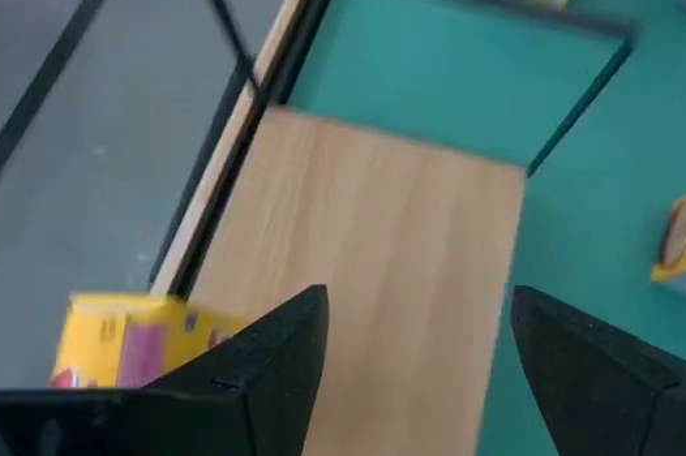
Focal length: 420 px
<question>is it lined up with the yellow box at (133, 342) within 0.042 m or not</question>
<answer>No.</answer>
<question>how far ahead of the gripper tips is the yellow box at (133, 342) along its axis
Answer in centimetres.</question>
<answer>2.8 cm.</answer>
